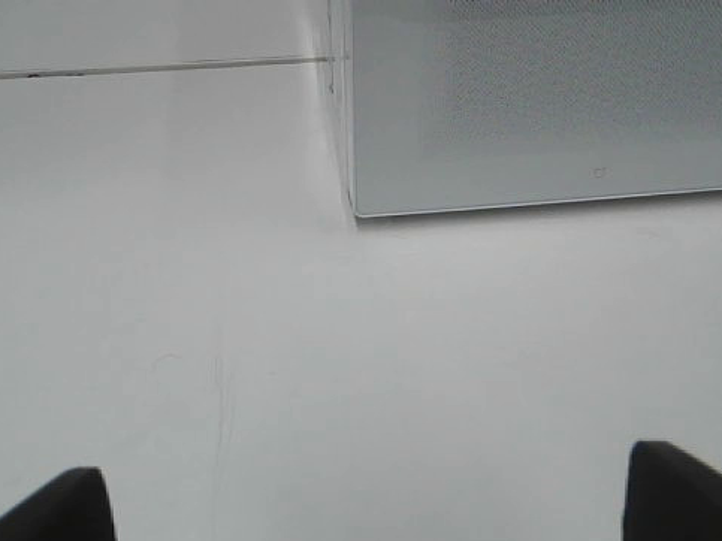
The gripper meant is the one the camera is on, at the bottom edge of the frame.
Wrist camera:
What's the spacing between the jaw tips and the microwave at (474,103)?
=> 397 millimeters
